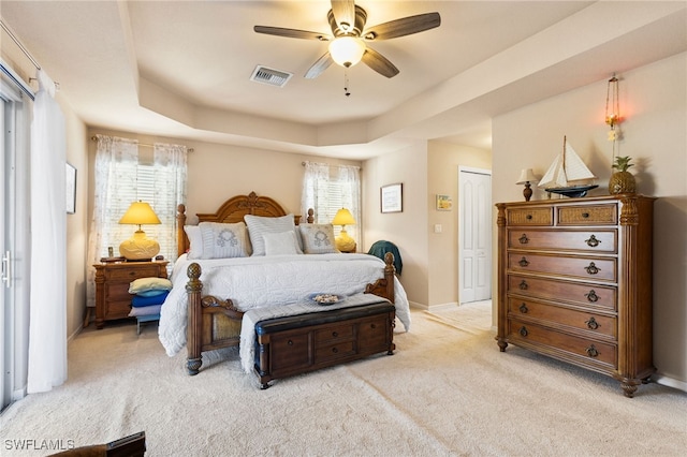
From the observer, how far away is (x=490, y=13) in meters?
2.40

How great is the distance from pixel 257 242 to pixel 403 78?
2.54 m

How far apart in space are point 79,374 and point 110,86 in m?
2.45

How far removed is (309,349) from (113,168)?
3.54 m

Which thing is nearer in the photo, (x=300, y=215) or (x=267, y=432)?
(x=267, y=432)

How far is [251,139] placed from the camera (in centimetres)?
474

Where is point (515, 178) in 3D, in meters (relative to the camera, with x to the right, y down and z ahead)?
(1.84, -0.53, 3.53)

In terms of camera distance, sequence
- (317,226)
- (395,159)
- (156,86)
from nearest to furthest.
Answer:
1. (156,86)
2. (317,226)
3. (395,159)

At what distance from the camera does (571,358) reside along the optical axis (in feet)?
8.56

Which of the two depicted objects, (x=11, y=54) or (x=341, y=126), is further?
(x=341, y=126)

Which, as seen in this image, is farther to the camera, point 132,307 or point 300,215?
point 300,215

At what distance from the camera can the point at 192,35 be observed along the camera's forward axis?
2.66m

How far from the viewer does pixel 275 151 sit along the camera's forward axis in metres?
5.35

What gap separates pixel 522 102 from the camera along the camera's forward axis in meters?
3.31

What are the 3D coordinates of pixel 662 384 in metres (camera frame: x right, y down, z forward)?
(2.40, 1.17, 2.48)

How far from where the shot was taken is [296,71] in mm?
3305

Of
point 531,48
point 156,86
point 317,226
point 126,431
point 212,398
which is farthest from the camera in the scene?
point 317,226

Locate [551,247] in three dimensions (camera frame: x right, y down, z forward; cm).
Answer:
(175, 16, 279)

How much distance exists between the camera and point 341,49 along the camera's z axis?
2.31 metres

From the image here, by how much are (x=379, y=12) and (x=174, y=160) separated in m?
3.42

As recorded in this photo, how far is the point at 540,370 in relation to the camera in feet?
9.00

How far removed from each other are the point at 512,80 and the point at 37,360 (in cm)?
421

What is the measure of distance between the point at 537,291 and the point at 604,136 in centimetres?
144
